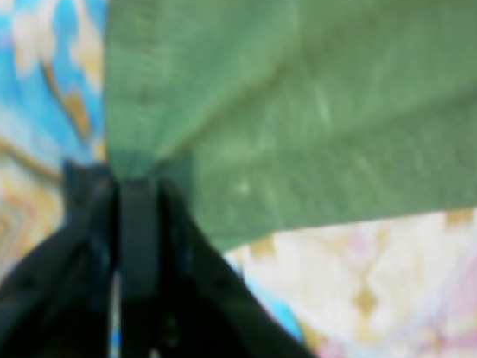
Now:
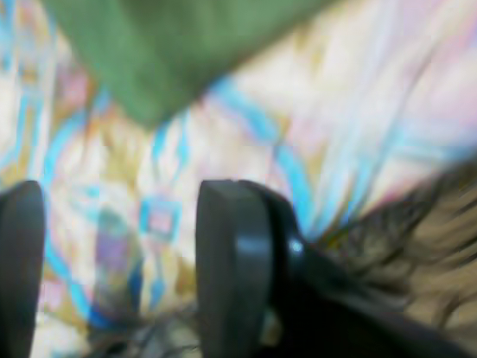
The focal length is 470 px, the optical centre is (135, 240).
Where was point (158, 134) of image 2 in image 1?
hidden
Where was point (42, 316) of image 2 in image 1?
out of view
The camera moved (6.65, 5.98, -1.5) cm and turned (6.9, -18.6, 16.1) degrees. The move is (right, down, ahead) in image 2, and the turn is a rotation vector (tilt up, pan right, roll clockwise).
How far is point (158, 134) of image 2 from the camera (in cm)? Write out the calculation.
Same point in image 1: hidden, so can't triangulate
Depth by eye: about 14.4 cm
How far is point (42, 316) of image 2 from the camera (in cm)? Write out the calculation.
Same point in image 1: out of view, so can't triangulate
Depth by eye: about 17.3 cm
